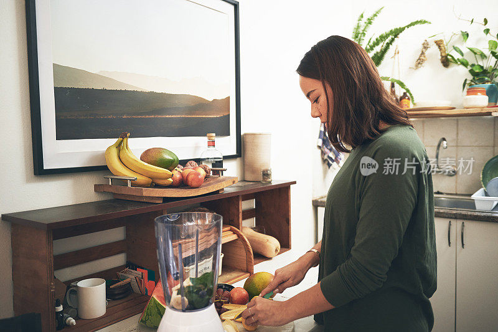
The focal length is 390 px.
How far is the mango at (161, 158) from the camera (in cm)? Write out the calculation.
Edge pixels: (142, 153), (178, 164)
Physical size ~ 14.1 cm
Size in pixels = sqrt((178 - 142)**2 + (164 - 153)**2) = 38 px
Distance from the camera = focal length * physical size / size in pixels = 390 * 14.1 / 38 = 144.7 cm
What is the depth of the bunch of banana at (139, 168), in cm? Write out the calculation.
Edge pixels: (118, 138), (170, 185)
Physical size ~ 25.3 cm
Size in pixels = sqrt((170 - 118)**2 + (185 - 138)**2) = 70 px
Distance from the camera = focal length * physical size / size in pixels = 390 * 25.3 / 70 = 141.0 cm
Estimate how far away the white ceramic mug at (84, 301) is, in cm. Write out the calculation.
Edge pixels: (86, 278), (86, 319)
Physical size ~ 13.4 cm
Size in pixels = 319 - 278 = 41 px
Distance from the camera = focal length * physical size / size in pixels = 390 * 13.4 / 41 = 127.5 cm
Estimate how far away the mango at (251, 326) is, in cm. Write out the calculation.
Edge pixels: (241, 318), (257, 326)
Physical size ~ 5.3 cm
Size in pixels = sqrt((257 - 241)**2 + (326 - 318)**2) = 18 px
Distance from the camera = focal length * physical size / size in pixels = 390 * 5.3 / 18 = 114.8 cm
